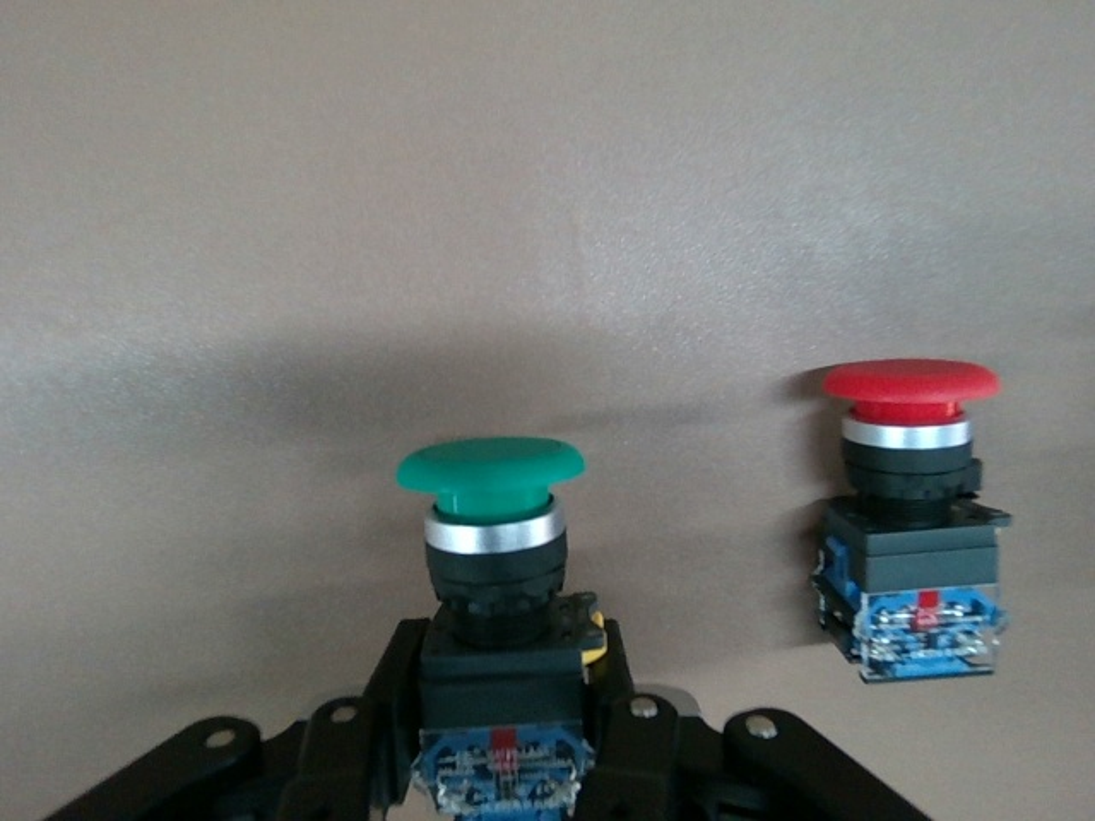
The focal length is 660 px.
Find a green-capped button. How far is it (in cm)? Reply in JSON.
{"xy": [491, 479], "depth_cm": 12.9}
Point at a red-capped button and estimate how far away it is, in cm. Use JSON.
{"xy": [895, 392], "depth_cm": 15.3}
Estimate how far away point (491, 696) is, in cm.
12.8
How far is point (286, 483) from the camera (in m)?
0.18
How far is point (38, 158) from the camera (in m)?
0.17
